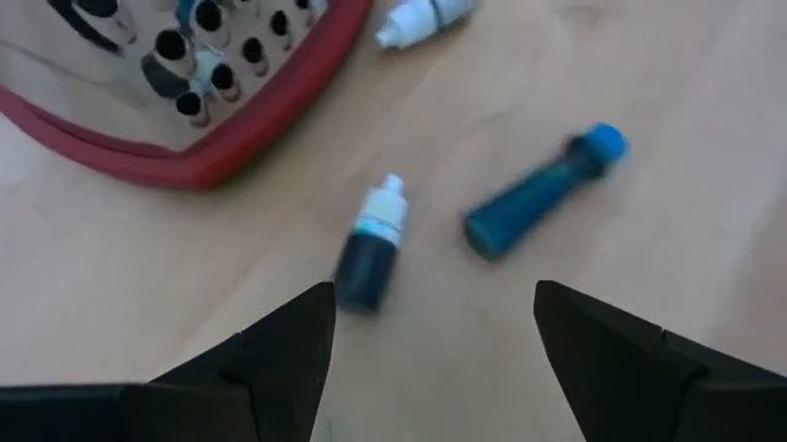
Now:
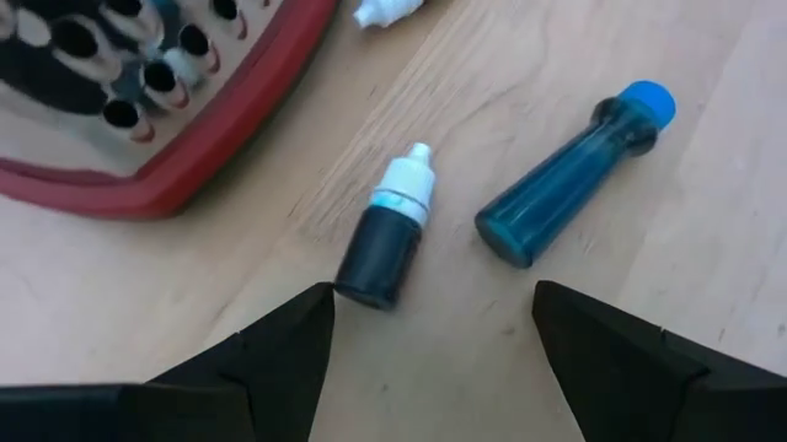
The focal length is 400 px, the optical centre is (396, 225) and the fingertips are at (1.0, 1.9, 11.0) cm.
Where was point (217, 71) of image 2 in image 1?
[264, 75]
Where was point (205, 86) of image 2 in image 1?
[254, 86]
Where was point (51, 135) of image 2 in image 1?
[131, 114]
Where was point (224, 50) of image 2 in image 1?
[272, 59]
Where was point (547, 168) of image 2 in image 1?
[521, 186]
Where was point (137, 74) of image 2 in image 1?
[207, 73]
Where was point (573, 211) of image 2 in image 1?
[538, 222]
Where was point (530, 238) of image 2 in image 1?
[504, 240]
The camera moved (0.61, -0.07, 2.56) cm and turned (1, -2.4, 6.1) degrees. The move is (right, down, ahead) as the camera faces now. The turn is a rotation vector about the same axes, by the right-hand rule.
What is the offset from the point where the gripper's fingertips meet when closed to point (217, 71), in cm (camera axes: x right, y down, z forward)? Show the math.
Same point in image 1: (264, 75)
Lens distortion: small
With the camera's turn undone = (264, 75) rotated by (-1, 2.4, -6.1) degrees = (269, 99)
Shift in x = 269 - 217 = 52 px
Pixels from centre = 269 - 396 = -127 px
Depth = (focal length * move right - pixels from centre * move ahead) / shift = (400 * 0.61 - (-127) * 2.56) / 52 = (244 - (-325.12)) / 52 = 569.12 / 52 = 10.9 cm
Right of the camera = (x - centre x) * depth / focal length = (217 - 396) * 10.9 / 400 = -4.9 cm
Down from the camera = (y - centre y) * depth / focal length = (71 - 225) * 10.9 / 400 = -4.2 cm
From the fingertips = (right, down, depth) - fingertips = (-4.9, -4.2, 10.9) - (1.0, 1.9, 11.0) = (-5.9, -6.1, -0.1) cm
Between the fingers? no
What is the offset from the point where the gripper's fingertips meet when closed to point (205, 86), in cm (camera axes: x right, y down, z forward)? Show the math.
Same point in image 1: (254, 86)
Lens distortion: small
With the camera's turn undone = (254, 86) rotated by (-1, 2.4, -6.1) degrees = (260, 110)
Shift in x = 260 - 205 = 55 px
Pixels from centre = 260 - 396 = -136 px
Depth = (focal length * move right - pixels from centre * move ahead) / shift = (400 * 0.61 - (-136) * 2.56) / 55 = (244 - (-348.16)) / 55 = 592.16 / 55 = 10.8 cm
Right of the camera = (x - centre x) * depth / focal length = (205 - 396) * 10.8 / 400 = -5.2 cm
Down from the camera = (y - centre y) * depth / focal length = (86 - 225) * 10.8 / 400 = -3.8 cm
From the fingertips = (right, down, depth) - fingertips = (-5.2, -3.8, 10.8) - (1.0, 1.9, 11.0) = (-6.2, -5.7, -0.2) cm
Between the fingers? no
